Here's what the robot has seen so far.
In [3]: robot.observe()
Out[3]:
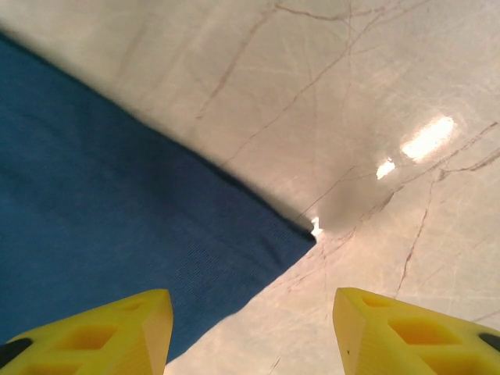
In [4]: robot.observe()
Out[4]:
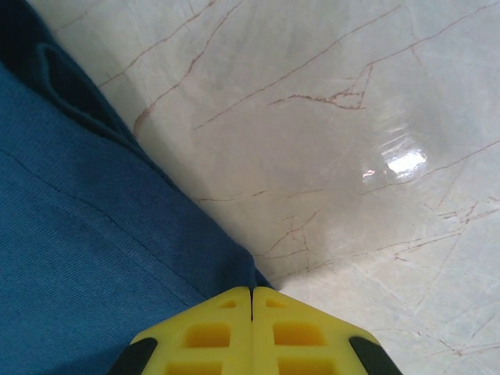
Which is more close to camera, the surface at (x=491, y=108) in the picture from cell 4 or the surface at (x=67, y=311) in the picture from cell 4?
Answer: It looks like the surface at (x=491, y=108) in the picture from cell 4 is nearer.
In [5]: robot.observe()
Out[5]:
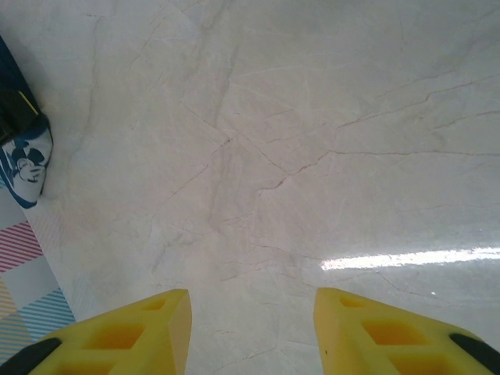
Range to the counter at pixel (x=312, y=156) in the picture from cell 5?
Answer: It's roughly 203 millimeters from the lens.
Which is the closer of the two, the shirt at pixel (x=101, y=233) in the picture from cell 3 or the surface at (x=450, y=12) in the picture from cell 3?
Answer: The surface at (x=450, y=12) in the picture from cell 3 is closer.
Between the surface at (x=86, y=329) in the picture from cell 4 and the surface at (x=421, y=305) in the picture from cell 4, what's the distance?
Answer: Just about 118 millimeters.
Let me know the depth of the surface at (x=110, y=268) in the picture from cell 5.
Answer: The camera is 465 millimeters from the surface at (x=110, y=268) in the picture from cell 5.
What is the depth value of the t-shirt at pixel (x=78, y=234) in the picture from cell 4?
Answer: Roughly 91 millimeters from the viewpoint.
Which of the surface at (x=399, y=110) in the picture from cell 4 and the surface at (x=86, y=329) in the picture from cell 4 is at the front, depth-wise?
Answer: The surface at (x=399, y=110) in the picture from cell 4 sits closer.
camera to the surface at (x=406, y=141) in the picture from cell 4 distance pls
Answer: That's 77 millimeters.
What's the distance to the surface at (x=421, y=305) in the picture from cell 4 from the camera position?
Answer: Around 100 millimeters.
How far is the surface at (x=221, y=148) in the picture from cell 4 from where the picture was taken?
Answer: Roughly 81 millimeters.
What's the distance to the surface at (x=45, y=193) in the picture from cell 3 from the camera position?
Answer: Around 114 millimeters.
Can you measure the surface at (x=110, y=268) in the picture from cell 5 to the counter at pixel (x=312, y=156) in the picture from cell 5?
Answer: Straight line: 390 millimeters.
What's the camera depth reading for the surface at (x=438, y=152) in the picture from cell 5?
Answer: Roughly 159 millimeters.
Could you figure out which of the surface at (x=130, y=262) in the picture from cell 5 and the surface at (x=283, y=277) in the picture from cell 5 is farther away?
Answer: The surface at (x=130, y=262) in the picture from cell 5 is more distant.
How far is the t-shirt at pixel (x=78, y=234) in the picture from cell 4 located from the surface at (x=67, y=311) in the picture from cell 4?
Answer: Estimated: 36 millimeters.
